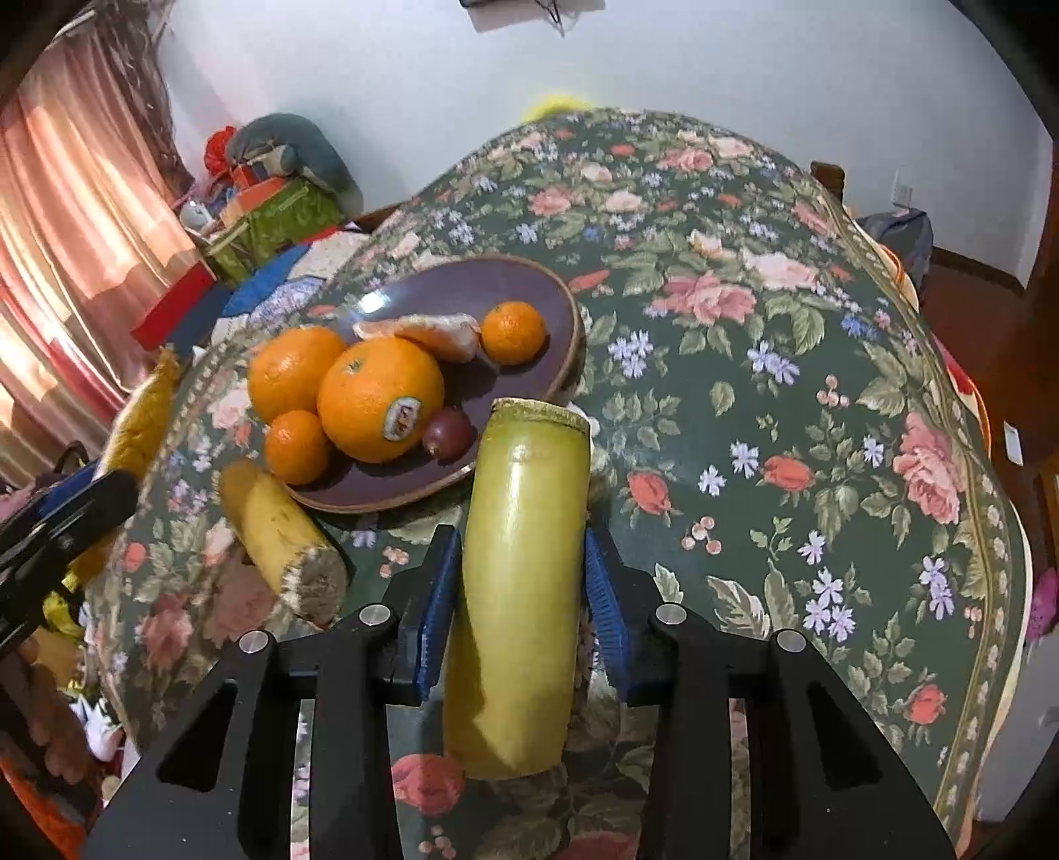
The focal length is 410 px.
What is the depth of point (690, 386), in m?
0.17
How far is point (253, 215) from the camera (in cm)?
109.5
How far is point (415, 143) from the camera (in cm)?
120.4
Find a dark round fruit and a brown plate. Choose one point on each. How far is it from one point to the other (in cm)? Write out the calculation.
Dark round fruit: at (450, 431), depth ≈ 16.9 cm
Brown plate: at (472, 285), depth ≈ 25.6 cm
Offset in the image plane ≈ 9.8 cm
Depth offset = 25.6 − 16.9 = 8.7 cm
Total distance = √(offset in the image plane² + depth offset²) = √(9.8² + 8.7²) = 13.1 cm
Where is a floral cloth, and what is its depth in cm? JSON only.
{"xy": [792, 464], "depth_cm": 14.4}
